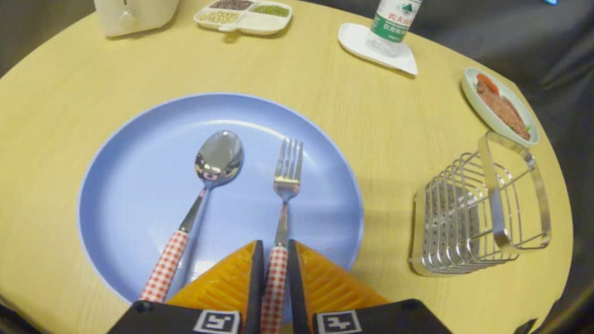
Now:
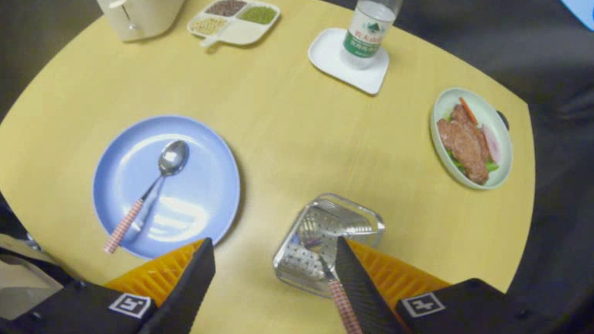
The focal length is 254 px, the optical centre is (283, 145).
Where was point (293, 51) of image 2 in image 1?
[320, 41]
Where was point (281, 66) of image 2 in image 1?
[316, 52]
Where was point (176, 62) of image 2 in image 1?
[188, 51]
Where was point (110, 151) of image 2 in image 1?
[110, 149]
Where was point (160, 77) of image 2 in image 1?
[170, 65]
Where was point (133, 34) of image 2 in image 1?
[127, 24]
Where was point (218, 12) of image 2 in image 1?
[225, 7]
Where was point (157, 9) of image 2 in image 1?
out of view
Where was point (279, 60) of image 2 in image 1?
[310, 48]
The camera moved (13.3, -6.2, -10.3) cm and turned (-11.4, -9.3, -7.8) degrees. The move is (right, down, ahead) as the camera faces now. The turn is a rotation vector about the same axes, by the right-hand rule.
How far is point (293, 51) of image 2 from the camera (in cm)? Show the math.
Match in image 1: (320, 41)
Lens distortion: too large to triangulate
Estimated depth: about 42.7 cm
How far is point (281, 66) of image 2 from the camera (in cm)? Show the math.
Match in image 1: (316, 52)
Lens distortion: too large to triangulate
Estimated depth: about 41.1 cm
